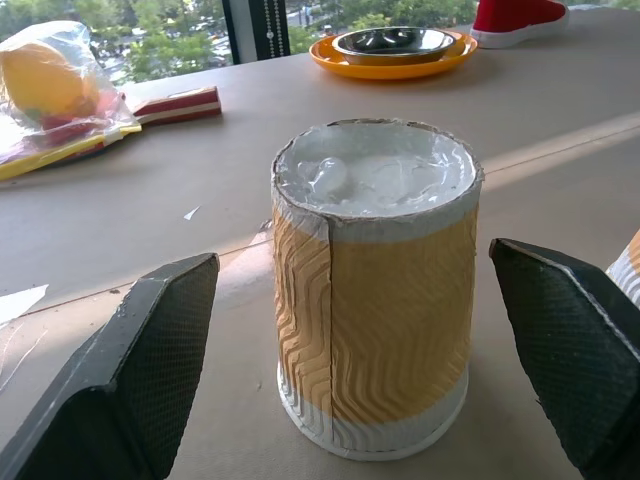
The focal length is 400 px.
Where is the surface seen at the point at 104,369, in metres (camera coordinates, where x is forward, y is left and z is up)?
(0.058, 0.032, -0.019)

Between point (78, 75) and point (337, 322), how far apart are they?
0.337m

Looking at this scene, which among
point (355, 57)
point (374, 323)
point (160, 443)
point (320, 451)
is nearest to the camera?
point (160, 443)

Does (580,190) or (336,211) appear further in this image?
(580,190)

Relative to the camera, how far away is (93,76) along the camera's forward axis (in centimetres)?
32.7

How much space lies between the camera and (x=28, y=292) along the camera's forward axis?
0.184m

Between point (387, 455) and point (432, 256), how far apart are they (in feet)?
0.217

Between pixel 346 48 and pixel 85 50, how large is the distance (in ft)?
0.915

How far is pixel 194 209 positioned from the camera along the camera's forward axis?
9.35 inches

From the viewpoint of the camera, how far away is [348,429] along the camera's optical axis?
111mm

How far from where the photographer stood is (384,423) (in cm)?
10.9

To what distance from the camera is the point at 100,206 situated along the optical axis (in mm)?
250

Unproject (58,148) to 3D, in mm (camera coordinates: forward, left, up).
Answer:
(297, 199, 73)

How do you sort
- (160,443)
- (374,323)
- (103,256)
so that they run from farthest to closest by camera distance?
1. (103,256)
2. (374,323)
3. (160,443)

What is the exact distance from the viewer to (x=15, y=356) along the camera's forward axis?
0.505 feet

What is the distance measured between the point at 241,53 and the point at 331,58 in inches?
17.80

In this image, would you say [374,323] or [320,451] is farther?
[320,451]

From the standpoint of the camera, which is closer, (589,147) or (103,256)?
(103,256)

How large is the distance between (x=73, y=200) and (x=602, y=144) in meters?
0.358

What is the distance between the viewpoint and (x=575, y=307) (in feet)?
0.224

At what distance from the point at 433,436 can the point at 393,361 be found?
0.036m

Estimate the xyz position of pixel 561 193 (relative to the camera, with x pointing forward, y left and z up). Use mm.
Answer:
(220, -136, 28)

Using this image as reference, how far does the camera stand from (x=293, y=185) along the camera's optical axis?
95mm
